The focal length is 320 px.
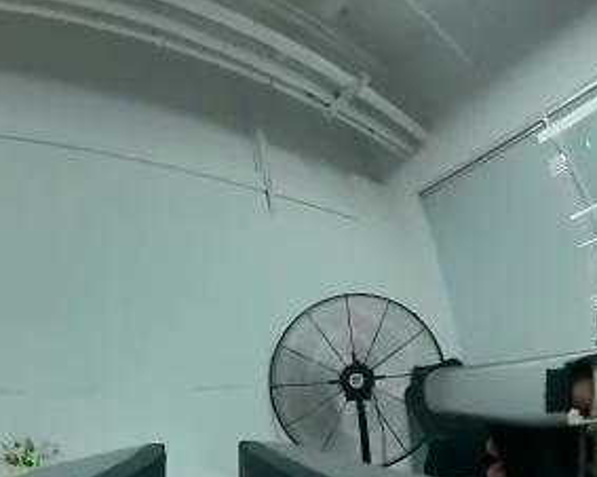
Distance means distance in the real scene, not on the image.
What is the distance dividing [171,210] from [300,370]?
37.21 inches

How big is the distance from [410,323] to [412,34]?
8.553ft

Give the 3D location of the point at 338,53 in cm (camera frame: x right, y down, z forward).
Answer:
(37.9, -146.8, 253.6)

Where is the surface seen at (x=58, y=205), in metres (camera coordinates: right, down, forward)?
(-0.940, -0.169, 1.042)

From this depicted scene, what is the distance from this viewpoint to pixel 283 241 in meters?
1.801

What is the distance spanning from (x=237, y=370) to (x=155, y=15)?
1.707 meters

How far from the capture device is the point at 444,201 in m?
2.605

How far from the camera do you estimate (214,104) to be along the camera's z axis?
1993 millimetres

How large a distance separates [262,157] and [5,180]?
4.709 feet

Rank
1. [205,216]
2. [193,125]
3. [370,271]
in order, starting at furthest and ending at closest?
[370,271] > [193,125] > [205,216]

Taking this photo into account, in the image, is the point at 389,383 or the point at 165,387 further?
the point at 389,383

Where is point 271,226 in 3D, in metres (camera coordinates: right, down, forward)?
(-0.147, -0.066, 1.788)

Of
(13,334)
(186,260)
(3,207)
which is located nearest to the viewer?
(13,334)

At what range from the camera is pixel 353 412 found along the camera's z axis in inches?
51.87

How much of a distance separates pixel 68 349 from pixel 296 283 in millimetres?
1171

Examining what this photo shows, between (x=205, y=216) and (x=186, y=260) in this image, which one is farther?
(x=205, y=216)

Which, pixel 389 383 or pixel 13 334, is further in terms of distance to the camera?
pixel 389 383

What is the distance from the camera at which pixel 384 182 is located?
9.577ft

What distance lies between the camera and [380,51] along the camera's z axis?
9.280ft

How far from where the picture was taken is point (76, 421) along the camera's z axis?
759mm

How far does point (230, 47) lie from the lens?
5.248 feet

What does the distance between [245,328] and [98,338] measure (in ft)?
2.159

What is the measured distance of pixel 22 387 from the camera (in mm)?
685
